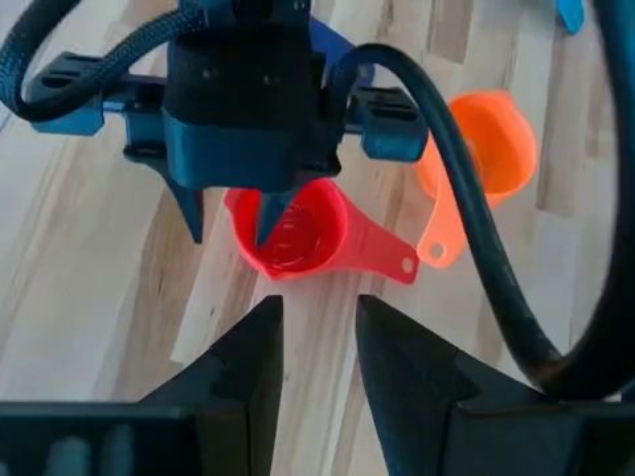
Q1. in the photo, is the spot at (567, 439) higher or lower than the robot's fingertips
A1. lower

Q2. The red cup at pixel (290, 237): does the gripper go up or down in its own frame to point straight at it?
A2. down

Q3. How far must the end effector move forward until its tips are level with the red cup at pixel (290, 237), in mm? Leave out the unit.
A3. 210

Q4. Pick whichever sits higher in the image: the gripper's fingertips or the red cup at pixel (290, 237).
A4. the red cup at pixel (290, 237)

